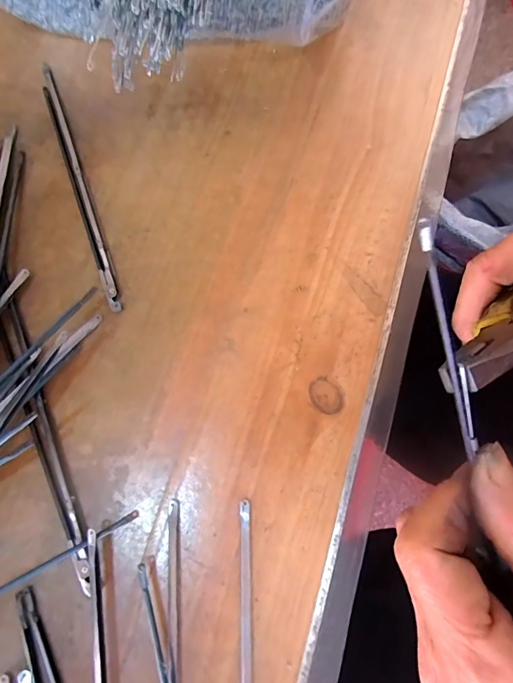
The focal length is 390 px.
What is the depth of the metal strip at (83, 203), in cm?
24.4
